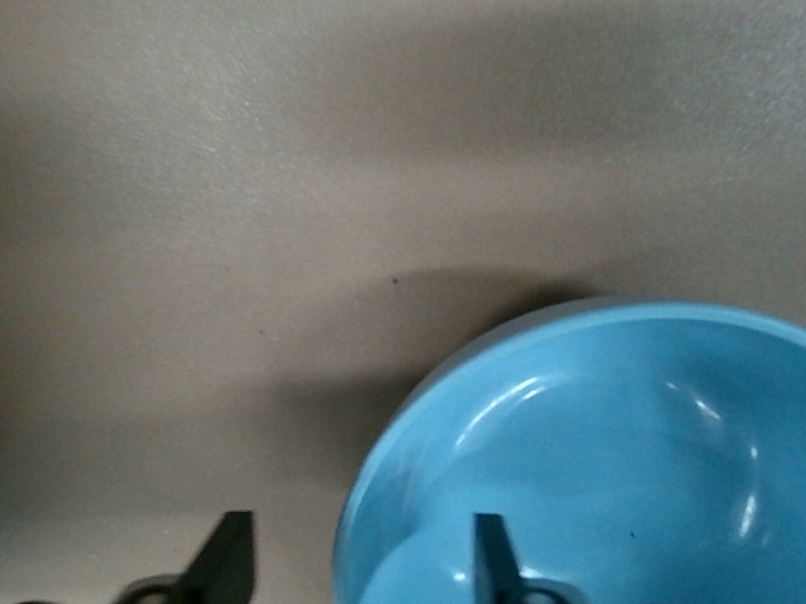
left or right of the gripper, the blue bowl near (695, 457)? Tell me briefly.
Relative to the gripper, the blue bowl near (695, 457) is on the right.
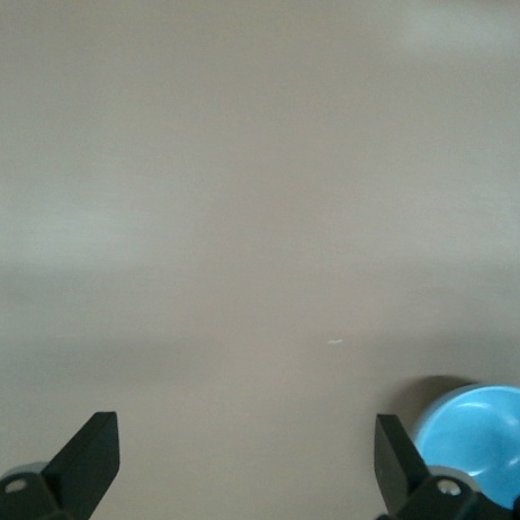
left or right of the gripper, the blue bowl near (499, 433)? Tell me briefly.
Relative to the gripper, the blue bowl near (499, 433) is on the right.
